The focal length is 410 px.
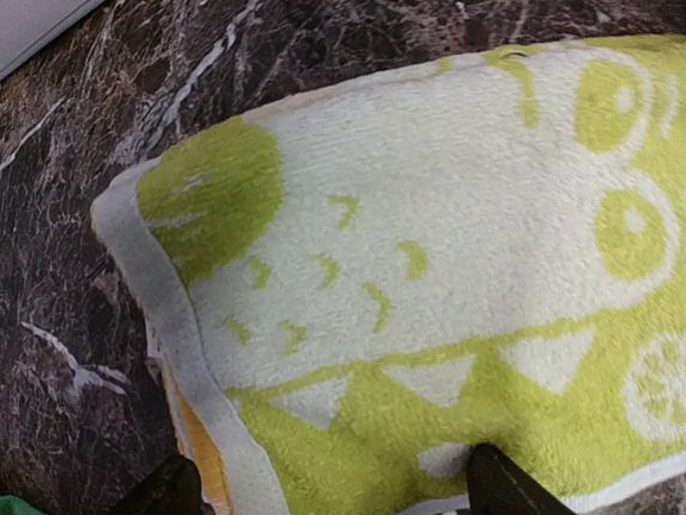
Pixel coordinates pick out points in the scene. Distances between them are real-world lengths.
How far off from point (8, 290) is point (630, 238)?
0.800 feet

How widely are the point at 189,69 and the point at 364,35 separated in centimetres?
6.7

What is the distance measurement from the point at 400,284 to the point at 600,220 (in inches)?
2.27

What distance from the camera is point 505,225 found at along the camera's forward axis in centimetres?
9.8

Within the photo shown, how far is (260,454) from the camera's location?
101 mm

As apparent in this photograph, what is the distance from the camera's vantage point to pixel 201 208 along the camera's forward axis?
0.098 meters

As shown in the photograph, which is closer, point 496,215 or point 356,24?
point 496,215

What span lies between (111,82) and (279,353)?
5.44 inches

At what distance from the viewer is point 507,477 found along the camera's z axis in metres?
0.073

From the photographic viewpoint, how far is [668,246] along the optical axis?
3.52 inches

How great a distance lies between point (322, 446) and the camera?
0.099m

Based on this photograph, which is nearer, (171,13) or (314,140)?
(314,140)

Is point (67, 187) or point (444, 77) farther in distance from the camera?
point (67, 187)

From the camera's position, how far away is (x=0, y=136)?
15.9cm

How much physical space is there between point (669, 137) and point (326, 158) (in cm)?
10.3

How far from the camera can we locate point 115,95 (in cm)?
14.4

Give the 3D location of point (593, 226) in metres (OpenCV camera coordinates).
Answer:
(0.067, -0.008, 0.094)

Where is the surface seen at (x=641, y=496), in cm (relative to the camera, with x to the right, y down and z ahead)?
(10.2, 8.0, 9.6)

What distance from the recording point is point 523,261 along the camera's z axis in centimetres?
9.7

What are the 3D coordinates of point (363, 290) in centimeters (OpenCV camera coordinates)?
(0.5, 0.8, 10.1)

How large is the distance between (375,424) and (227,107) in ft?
0.369
